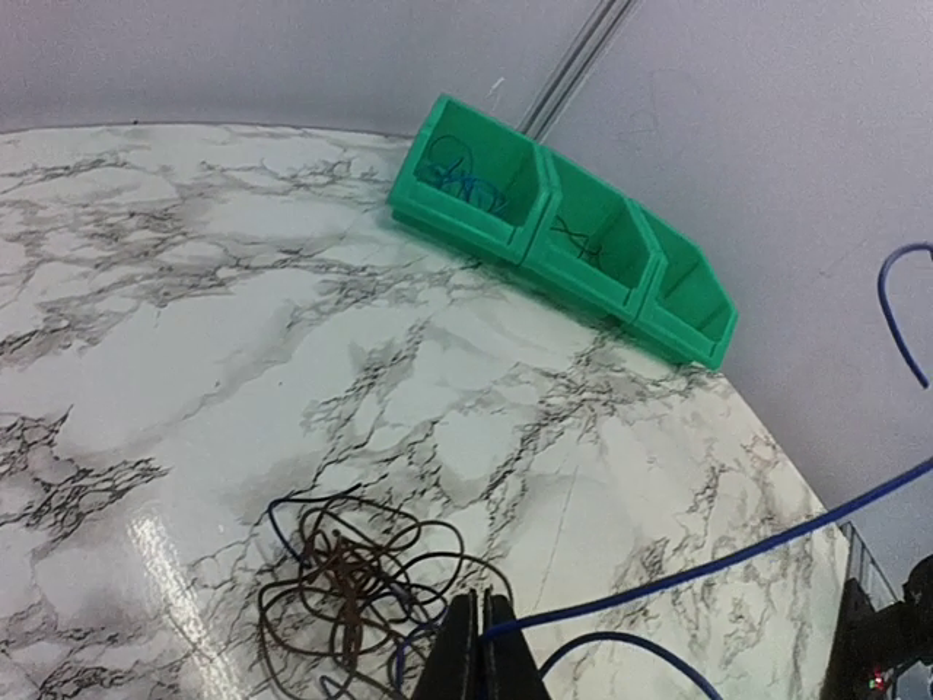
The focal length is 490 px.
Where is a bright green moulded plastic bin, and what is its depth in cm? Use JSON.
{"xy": [458, 137], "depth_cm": 48.5}
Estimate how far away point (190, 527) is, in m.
0.17
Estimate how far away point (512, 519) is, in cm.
26.1
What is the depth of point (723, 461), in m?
0.41
